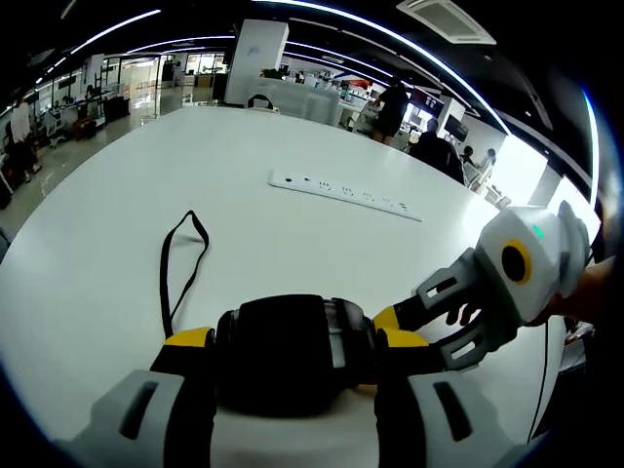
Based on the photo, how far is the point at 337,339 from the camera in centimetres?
7.3

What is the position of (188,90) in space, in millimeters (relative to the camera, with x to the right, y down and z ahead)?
(-3105, -3916, 3789)

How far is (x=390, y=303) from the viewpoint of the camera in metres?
0.196

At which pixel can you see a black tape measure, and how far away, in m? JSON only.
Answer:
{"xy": [278, 366], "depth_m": 0.062}

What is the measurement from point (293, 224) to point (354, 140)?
0.600 metres

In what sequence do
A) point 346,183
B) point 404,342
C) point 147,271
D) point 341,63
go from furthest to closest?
1. point 341,63
2. point 346,183
3. point 147,271
4. point 404,342

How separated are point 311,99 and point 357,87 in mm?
5729

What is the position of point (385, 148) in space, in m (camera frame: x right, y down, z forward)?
(0.347, -0.379, 0.781)

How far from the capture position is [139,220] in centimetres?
18.2

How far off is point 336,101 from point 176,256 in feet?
3.216

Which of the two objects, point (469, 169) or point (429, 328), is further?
point (469, 169)

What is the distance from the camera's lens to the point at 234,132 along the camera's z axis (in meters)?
0.451

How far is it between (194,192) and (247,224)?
95 mm

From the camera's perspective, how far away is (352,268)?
0.219 meters

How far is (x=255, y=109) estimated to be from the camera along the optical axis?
712 millimetres

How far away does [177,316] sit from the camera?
0.130 metres

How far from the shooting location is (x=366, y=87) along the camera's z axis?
15.643 ft

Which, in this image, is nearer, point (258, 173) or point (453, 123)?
point (258, 173)
